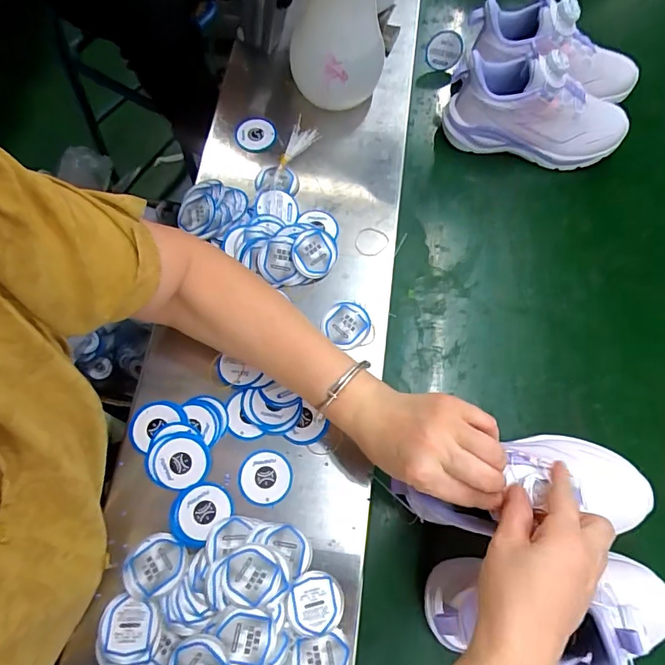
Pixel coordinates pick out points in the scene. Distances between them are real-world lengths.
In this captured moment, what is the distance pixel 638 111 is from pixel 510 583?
58.6 cm

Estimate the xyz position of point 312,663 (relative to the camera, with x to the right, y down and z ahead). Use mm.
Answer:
(-16, 270, 370)

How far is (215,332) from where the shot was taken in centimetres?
37.7

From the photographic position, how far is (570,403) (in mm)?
485

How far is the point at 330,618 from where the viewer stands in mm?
382

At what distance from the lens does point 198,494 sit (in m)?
0.403

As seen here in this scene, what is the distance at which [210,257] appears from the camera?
377mm

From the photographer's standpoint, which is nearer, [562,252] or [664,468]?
[664,468]

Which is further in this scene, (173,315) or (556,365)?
(556,365)

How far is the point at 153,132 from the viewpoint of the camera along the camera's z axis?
1.106 metres

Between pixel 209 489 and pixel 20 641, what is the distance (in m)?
0.162

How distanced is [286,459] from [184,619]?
0.489ft

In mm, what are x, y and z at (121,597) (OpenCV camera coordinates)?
(-173, 219, 373)

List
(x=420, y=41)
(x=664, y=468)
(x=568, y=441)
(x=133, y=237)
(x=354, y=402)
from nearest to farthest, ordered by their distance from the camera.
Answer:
(x=133, y=237) → (x=354, y=402) → (x=568, y=441) → (x=664, y=468) → (x=420, y=41)

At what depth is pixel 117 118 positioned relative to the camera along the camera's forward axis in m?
1.119

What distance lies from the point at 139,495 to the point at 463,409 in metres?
0.712

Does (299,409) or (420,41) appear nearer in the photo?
(299,409)

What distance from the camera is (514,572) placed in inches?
10.72

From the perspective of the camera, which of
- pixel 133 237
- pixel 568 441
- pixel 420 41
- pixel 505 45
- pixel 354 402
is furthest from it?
pixel 420 41

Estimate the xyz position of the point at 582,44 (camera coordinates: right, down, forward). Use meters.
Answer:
(0.291, -0.336, 0.527)

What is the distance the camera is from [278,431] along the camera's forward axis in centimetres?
42.7

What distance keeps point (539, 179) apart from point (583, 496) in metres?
0.383

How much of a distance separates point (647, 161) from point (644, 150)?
0.013m
